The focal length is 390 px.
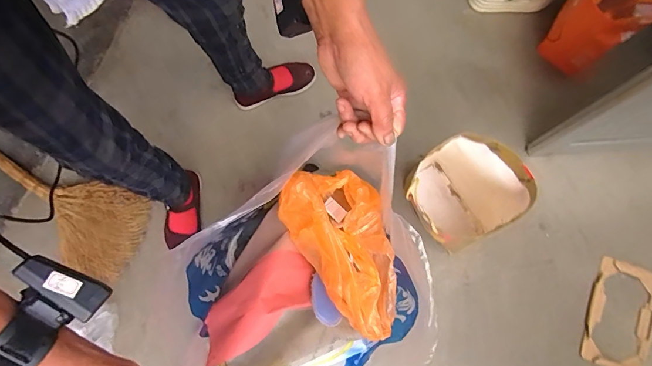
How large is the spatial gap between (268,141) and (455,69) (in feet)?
1.95

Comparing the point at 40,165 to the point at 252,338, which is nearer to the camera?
the point at 252,338

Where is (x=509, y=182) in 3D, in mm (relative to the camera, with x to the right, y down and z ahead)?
(369, -2, 768)

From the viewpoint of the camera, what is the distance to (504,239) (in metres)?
0.98

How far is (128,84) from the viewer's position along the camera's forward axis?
3.611ft

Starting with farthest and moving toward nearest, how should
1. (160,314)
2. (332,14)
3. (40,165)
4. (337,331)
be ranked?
(40,165) > (160,314) > (337,331) > (332,14)

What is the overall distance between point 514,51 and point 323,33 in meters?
0.96

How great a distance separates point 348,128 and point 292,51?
861mm

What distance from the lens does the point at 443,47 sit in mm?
1162

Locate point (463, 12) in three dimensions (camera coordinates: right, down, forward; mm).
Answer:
(412, -511, 1147)

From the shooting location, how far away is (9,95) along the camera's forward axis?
0.47m

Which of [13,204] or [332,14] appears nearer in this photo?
[332,14]

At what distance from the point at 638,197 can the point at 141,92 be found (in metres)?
1.38

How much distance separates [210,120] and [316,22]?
31.52 inches

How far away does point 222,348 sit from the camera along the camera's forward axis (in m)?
0.54

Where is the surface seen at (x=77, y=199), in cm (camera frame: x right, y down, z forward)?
(-61.9, 4.0, 98.2)

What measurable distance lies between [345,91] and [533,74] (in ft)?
2.98

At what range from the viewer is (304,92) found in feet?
3.58

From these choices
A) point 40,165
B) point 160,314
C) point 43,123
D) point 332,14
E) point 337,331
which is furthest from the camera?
point 40,165

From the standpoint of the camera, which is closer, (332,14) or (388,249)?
(332,14)

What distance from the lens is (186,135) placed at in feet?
3.50

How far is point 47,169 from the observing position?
1.05m

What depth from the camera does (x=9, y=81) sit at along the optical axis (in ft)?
1.51
